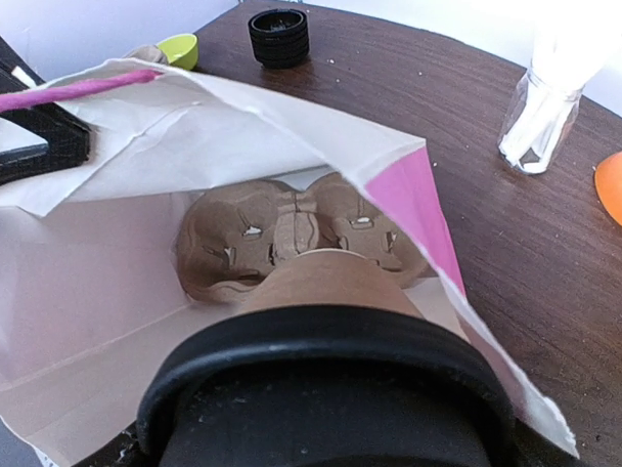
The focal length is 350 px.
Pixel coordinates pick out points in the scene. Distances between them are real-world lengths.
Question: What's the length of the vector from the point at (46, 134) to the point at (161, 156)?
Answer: 0.046 metres

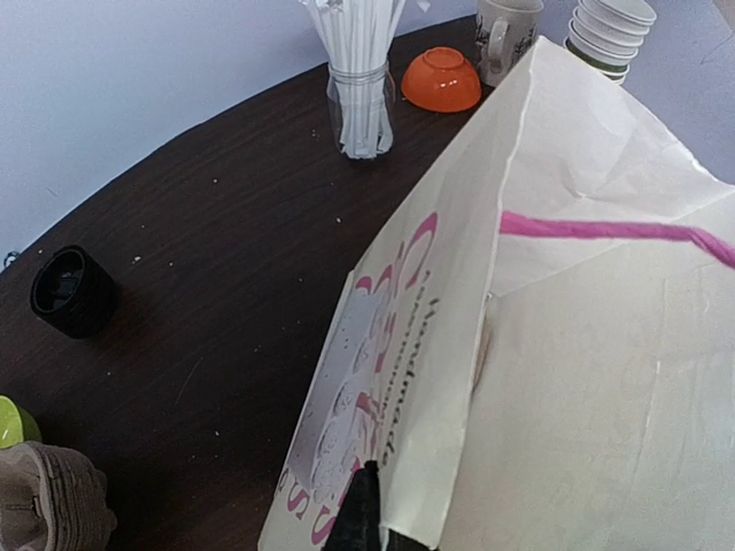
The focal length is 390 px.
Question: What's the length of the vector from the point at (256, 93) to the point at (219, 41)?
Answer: 0.109 metres

